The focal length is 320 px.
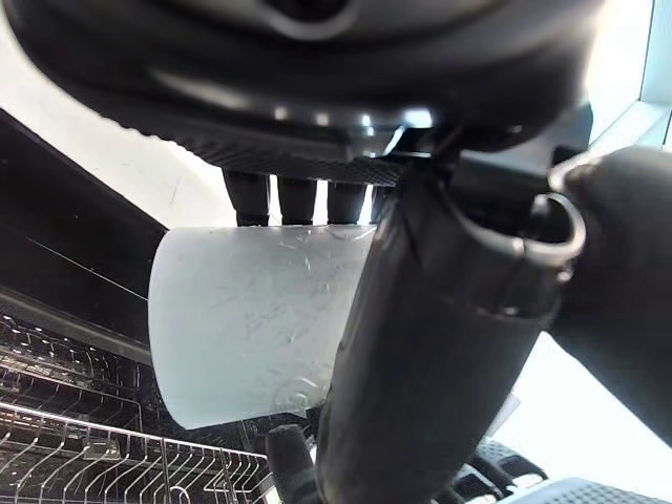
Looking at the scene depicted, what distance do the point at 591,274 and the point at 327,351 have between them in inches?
2.59

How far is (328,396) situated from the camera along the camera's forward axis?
8.2 centimetres

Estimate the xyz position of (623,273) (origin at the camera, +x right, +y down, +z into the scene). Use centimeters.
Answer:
(5.3, 0.2, 6.2)

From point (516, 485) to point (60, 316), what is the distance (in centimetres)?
34.7

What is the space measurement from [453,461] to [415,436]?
12mm

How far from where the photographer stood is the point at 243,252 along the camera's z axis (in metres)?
0.10

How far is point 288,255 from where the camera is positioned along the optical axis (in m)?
0.10

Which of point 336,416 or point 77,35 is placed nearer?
point 77,35

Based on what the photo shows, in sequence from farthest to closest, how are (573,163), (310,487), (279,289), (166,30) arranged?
(310,487) > (279,289) > (573,163) > (166,30)

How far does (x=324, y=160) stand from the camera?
0.07m

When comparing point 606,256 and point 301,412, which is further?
point 301,412

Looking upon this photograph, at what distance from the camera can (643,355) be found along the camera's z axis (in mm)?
64

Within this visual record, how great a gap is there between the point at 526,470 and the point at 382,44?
0.488ft

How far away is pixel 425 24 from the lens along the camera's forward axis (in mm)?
42

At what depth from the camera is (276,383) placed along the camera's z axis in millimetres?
93

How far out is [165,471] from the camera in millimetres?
433

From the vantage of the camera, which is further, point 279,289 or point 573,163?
point 279,289

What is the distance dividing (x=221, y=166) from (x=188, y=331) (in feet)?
0.15

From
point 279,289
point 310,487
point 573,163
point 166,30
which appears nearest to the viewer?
point 166,30

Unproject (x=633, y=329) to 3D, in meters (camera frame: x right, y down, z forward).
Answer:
(0.057, 0.013, 0.064)

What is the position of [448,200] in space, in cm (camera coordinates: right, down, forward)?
(1.6, -1.0, 5.1)

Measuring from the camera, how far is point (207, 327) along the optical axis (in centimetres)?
9.0
